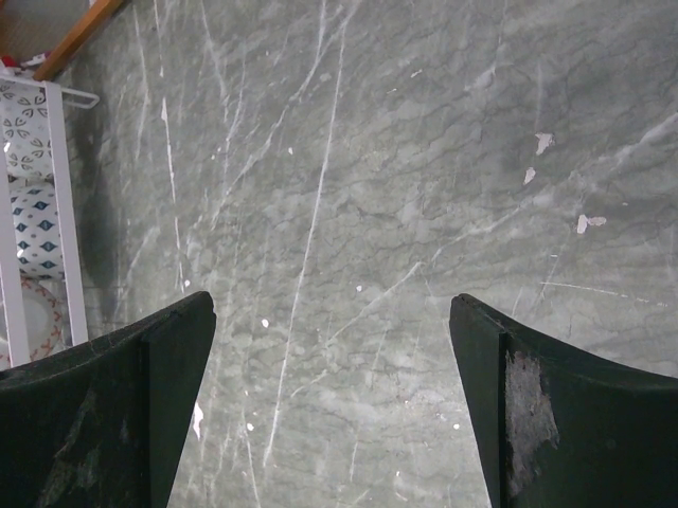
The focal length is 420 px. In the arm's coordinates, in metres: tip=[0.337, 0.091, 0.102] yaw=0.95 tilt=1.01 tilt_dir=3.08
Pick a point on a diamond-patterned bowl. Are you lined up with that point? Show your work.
Diamond-patterned bowl: pixel (34, 201)
Spot straight below the gripper: (453, 273)
Error right in the picture ≈ -0.442 m
Error up in the picture ≈ 0.044 m
Picture right, in the arm's axes = (cos(yaw), sin(yaw)) = (cos(0.95), sin(0.95)) = (0.582, 0.813)
Picture up, in the arm's axes = (-sin(yaw), cos(yaw)) = (-0.813, 0.582)
Move = error right * picture right + error up * picture up = -0.442 * (0.582, 0.813) + 0.044 * (-0.813, 0.582) = (-0.293, -0.334) m
Target = tip + move = (0.337, 0.091) + (-0.293, -0.334) = (0.044, -0.243) m
Length of the move = sqrt((-0.293)^2 + (-0.334)^2) = 0.444 m
Lined up (within 0.02 m)? 0.444 >= 0.02, so no
